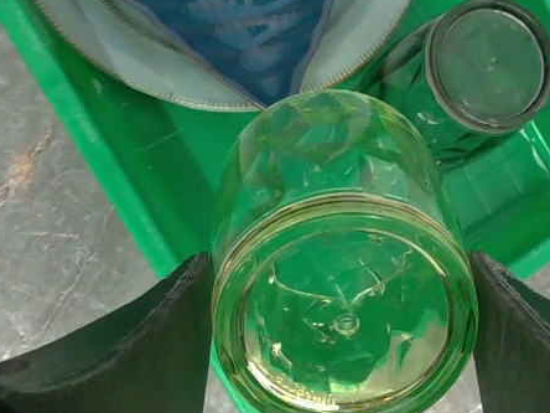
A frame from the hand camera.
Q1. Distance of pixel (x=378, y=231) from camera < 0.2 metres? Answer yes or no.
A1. Yes.

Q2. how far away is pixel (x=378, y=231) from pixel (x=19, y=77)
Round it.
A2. 0.25 metres.

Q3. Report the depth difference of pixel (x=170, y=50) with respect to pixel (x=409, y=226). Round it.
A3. 0.16 metres.

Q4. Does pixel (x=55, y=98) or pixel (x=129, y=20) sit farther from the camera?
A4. Pixel (x=129, y=20).

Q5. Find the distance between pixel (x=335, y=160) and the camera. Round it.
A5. 0.15 metres.

